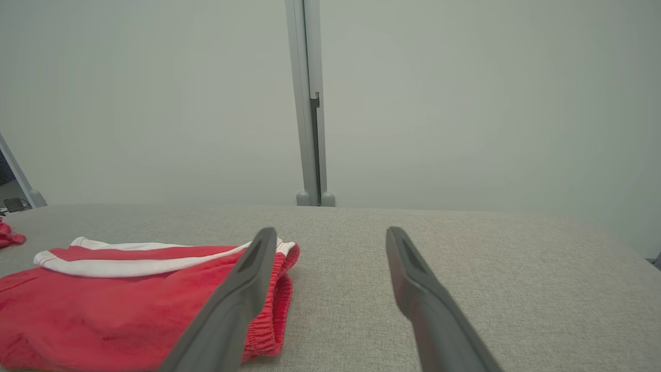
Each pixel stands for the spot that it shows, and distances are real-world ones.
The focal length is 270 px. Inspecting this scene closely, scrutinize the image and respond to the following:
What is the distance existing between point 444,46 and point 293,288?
0.583 metres

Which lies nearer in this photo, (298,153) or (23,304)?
(23,304)

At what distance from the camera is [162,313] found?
0.187 m

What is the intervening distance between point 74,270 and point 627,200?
1.093 meters

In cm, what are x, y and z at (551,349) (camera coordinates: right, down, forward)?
(17.7, 13.0, 20.2)

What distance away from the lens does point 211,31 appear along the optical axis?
0.642 m

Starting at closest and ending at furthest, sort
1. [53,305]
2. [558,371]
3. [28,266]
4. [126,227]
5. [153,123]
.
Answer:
[558,371]
[53,305]
[28,266]
[126,227]
[153,123]

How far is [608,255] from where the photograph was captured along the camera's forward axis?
1.021ft

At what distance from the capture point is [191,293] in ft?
0.658

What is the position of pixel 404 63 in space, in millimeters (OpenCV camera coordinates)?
(162, -267, 617)

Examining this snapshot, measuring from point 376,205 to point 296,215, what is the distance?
38.8 centimetres

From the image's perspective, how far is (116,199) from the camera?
86.7 centimetres

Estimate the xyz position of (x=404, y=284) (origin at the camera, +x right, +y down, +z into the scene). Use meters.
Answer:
(0.023, 0.030, 0.081)

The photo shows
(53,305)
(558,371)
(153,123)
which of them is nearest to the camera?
(558,371)

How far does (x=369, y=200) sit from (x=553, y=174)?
454mm

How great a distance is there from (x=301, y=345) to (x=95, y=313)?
0.540 feet

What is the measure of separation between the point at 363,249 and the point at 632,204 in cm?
79.6

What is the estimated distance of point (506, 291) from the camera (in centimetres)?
25.9

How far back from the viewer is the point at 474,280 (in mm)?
274

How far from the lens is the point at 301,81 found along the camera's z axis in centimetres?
66.7

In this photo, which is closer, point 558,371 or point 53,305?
point 558,371

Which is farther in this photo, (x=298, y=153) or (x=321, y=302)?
(x=298, y=153)

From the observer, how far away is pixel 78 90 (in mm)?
729
